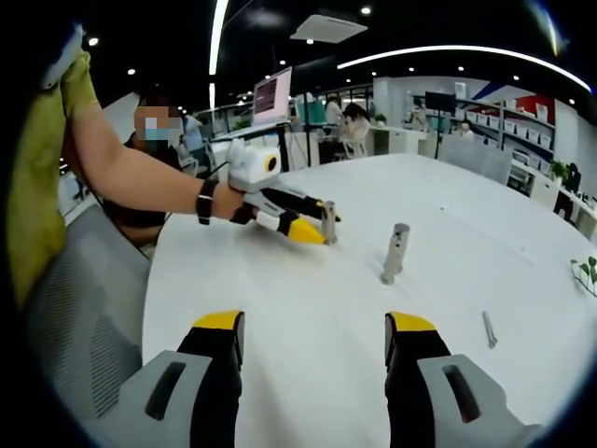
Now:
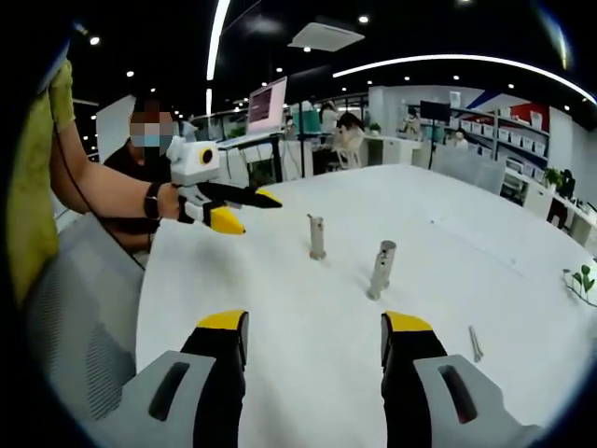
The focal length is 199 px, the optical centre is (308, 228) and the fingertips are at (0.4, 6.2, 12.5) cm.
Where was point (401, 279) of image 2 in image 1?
[414, 265]
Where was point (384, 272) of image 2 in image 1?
[398, 255]
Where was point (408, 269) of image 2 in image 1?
[420, 254]
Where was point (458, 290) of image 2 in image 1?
[469, 276]
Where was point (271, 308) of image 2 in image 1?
[277, 298]
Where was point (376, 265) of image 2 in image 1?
[389, 248]
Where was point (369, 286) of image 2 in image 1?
[383, 270]
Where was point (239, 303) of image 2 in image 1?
[247, 293]
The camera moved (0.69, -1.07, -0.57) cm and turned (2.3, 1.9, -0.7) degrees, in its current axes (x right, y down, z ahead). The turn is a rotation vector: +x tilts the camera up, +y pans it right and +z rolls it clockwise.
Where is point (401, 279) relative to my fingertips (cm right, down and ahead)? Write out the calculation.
In image 1: (414, 265)
Lens distortion: too large to triangulate
Depth by eye ≈ 24.9 cm
Right of the camera ≈ 13.0 cm
Down from the camera ≈ 7.2 cm
From the fingertips = (right, down, depth) - fingertips = (13.0, 7.2, 24.9) - (0.4, 6.2, 12.5) = (12.6, 1.0, 12.4) cm
Between the fingers? no
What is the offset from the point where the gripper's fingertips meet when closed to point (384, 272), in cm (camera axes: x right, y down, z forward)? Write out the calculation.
In image 1: (398, 255)
Lens distortion: small
Corrected for the turn = (398, 255) rotated by (-2.3, -1.9, 0.7) degrees = (390, 264)
Disparity in y = 264 - 272 = -8 px, too small to triangulate
Depth by eye ≈ 20.6 cm
Right of the camera ≈ 8.5 cm
Down from the camera ≈ 4.9 cm
From the fingertips = (right, down, depth) - fingertips = (8.5, 4.9, 20.6) - (0.4, 6.2, 12.5) = (8.1, -1.3, 8.1) cm
Between the fingers? no
